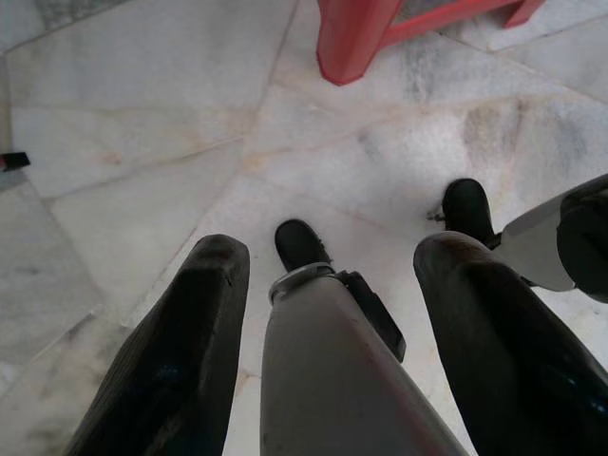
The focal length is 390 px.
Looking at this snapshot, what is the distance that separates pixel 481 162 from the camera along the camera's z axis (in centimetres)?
63.6

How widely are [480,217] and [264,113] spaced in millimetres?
379

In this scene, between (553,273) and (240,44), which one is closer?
(553,273)

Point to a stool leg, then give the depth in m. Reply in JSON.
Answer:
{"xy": [357, 38], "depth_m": 0.459}

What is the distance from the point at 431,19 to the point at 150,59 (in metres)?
0.420

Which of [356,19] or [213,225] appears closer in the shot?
[356,19]

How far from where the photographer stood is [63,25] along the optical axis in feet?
1.970

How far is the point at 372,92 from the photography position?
618mm

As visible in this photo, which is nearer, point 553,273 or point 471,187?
point 553,273

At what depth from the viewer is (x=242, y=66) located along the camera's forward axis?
60.8 cm

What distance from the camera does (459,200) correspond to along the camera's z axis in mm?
620

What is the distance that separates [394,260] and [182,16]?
513 mm

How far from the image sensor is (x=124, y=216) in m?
0.633

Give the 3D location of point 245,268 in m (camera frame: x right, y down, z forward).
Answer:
(-0.016, 0.011, 0.098)

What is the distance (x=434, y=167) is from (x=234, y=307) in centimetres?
60.5

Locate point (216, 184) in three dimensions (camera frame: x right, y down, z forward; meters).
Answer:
(-0.151, -0.066, 0.629)

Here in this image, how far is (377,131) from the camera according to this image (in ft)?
2.049

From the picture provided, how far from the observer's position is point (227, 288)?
2.99 inches
